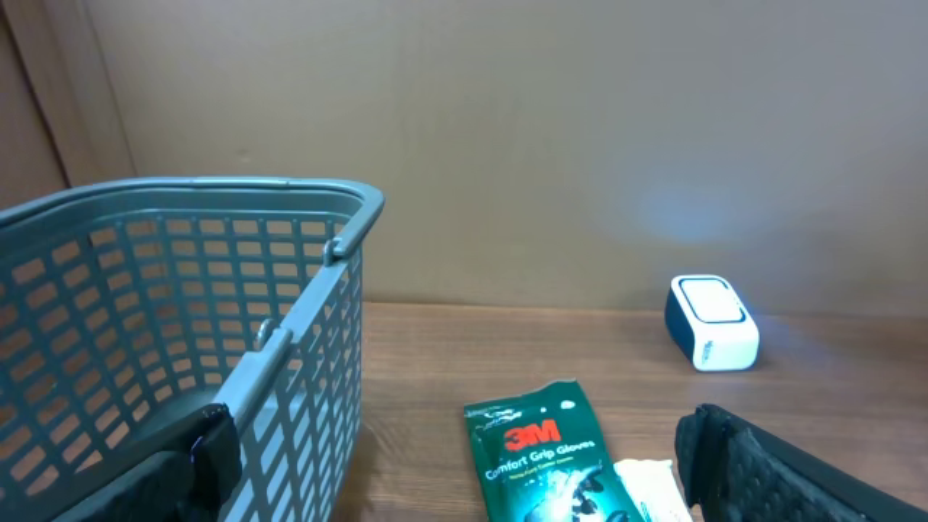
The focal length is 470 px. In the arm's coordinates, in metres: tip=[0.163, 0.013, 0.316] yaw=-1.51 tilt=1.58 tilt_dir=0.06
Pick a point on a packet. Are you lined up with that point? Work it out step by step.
Packet: pixel (548, 479)
Going straight down, the gripper lands: below the image
Error right in the image ≈ 0.082 m
Error up in the image ≈ 0.236 m
Image right, in the arm's axes = (cos(yaw), sin(yaw)) = (cos(-1.51), sin(-1.51)) = (0.061, -0.998)
Image up, in the arm's axes = (-sin(yaw), cos(yaw)) = (0.998, 0.061)
Move = error right × image right + error up × image up = 0.082 × (0.061, -0.998) + 0.236 × (0.998, 0.061) = (0.241, -0.067) m
Goal = tip + move = (0.163, 0.013) + (0.241, -0.067) = (0.404, -0.054) m
Length of the move = √(0.241² + (-0.067)²) = 0.250 m
Lined up (within 0.02 m)? 0.250 ≥ 0.02, so no
